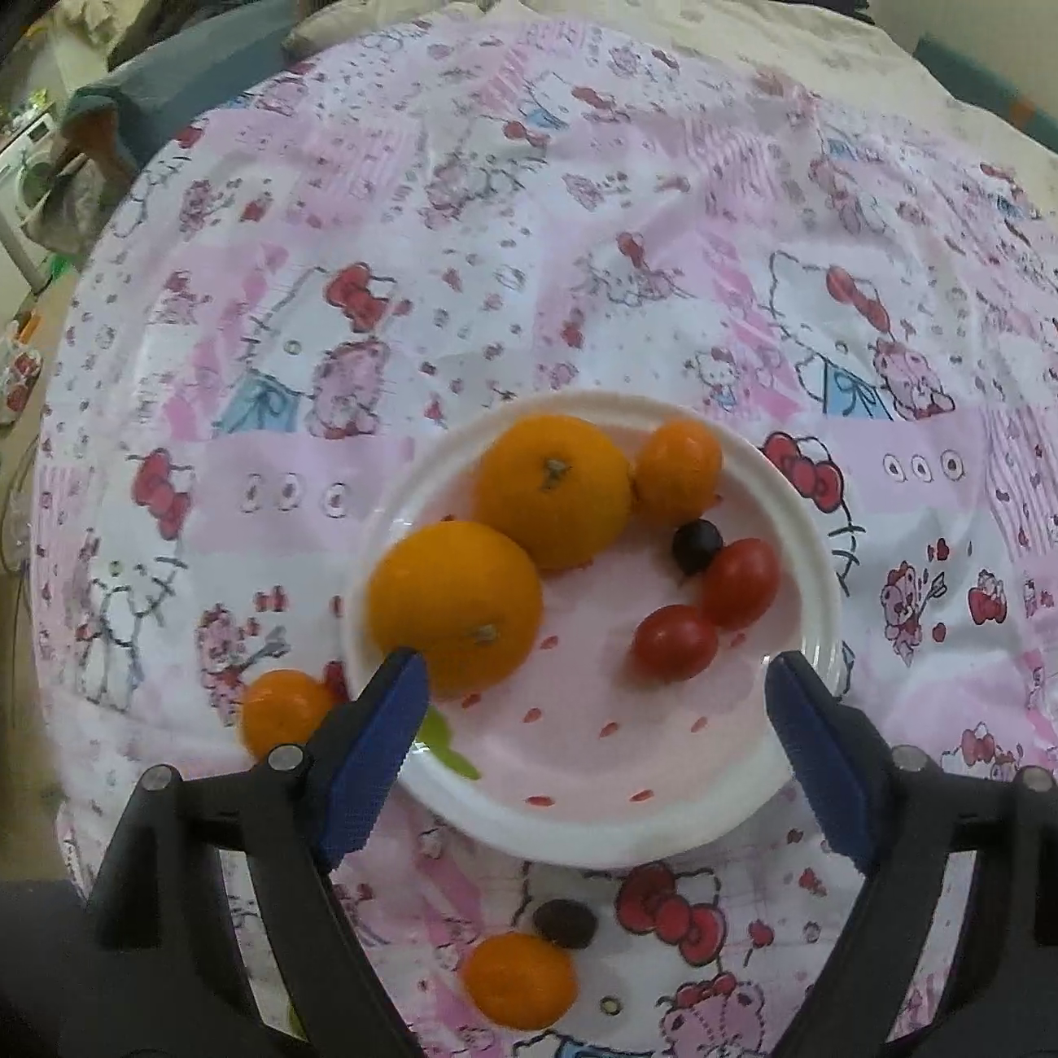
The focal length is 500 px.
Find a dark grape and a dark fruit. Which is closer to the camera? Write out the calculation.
Dark grape: pixel (696, 545), depth ≈ 21.2 cm
Dark fruit: pixel (563, 922), depth ≈ 14.9 cm
Depths: 14.9 < 21.2
Answer: dark fruit
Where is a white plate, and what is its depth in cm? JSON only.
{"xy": [803, 521], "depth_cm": 20.7}
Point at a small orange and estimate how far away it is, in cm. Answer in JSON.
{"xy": [283, 708], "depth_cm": 15.2}
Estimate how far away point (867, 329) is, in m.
0.276
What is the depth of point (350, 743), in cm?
7.3
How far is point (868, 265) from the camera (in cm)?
29.7
